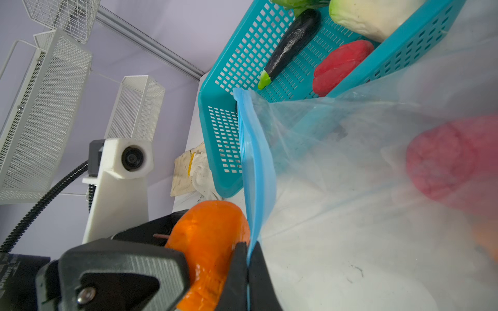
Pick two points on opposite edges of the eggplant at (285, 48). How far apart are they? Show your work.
Physical size ≈ 3.9 cm
Opposite edges: (278, 43), (295, 55)
Size in pixels = √((295 − 278)² + (55 − 43)²) = 21 px
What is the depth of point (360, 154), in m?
0.228
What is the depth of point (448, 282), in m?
0.155
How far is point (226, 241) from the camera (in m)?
0.095
